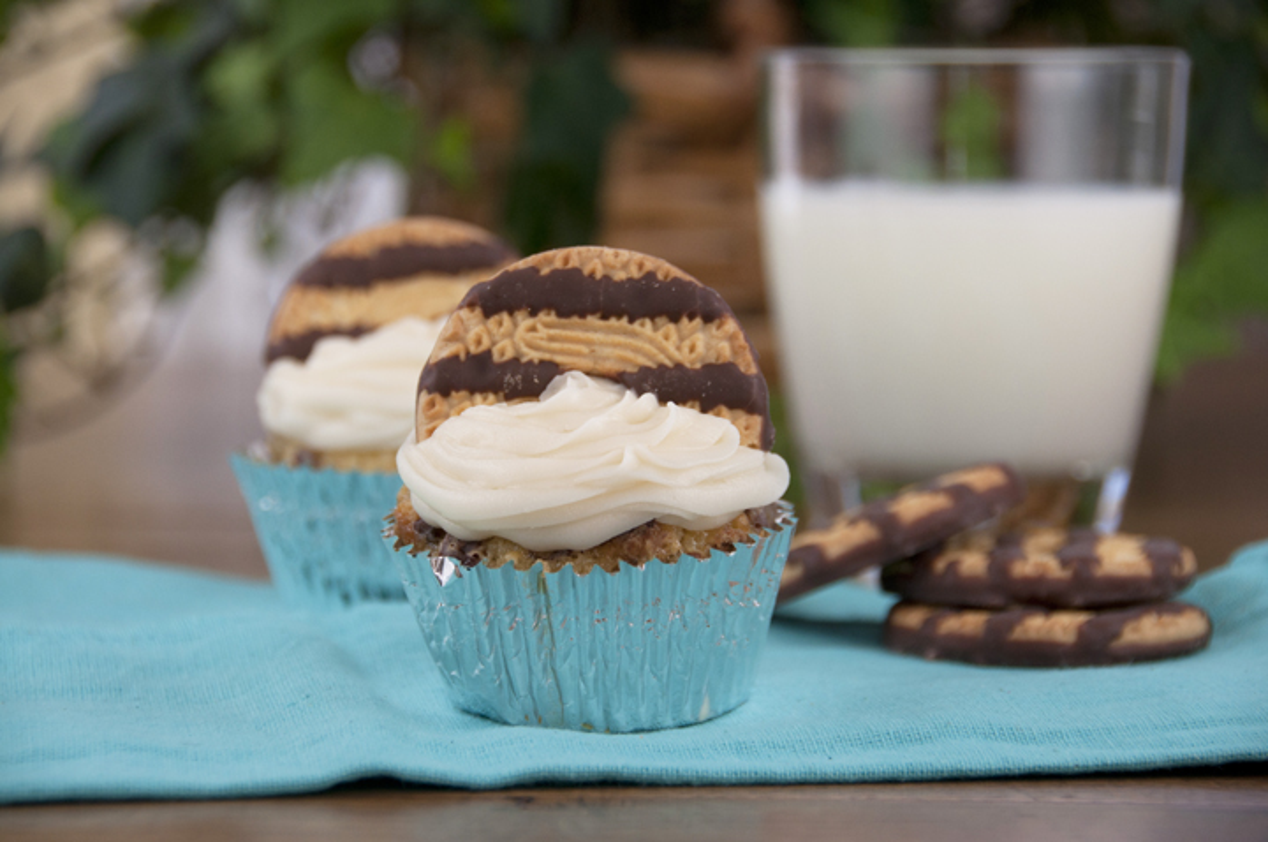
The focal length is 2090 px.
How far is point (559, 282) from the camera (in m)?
0.35
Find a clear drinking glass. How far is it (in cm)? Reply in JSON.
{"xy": [969, 259], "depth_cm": 47.9}
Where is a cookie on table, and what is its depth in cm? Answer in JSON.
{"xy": [1046, 635], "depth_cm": 36.4}
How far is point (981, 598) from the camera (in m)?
0.37
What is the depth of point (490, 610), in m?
0.34
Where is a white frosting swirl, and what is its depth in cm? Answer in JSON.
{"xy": [583, 467], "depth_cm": 32.7}
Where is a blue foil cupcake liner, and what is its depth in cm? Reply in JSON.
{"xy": [601, 635], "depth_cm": 33.7}
